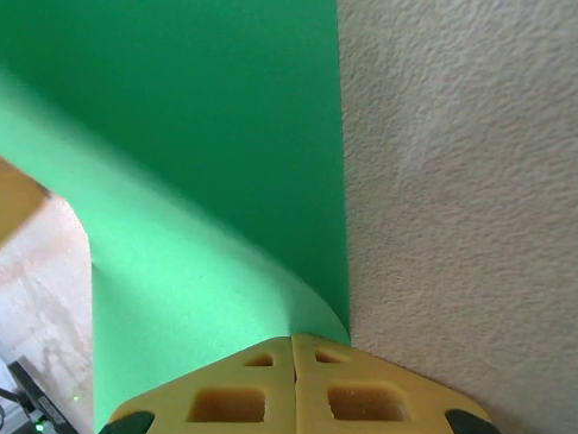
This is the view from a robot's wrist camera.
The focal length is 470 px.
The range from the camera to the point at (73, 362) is 10.8 in.
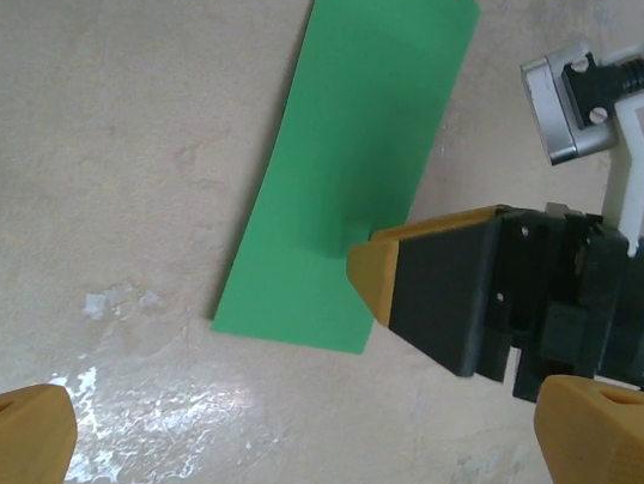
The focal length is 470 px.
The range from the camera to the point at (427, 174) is 10.3 in.
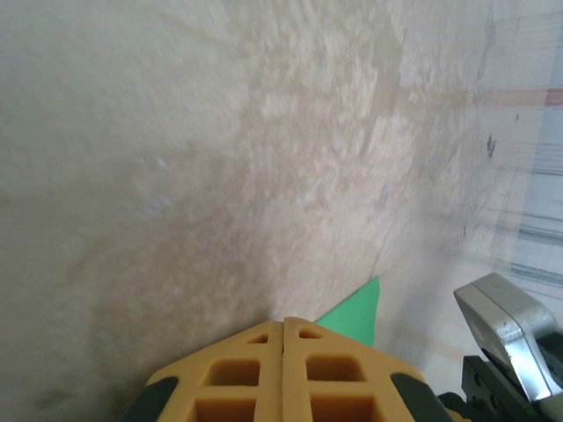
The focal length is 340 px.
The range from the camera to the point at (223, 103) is 2.8 in.
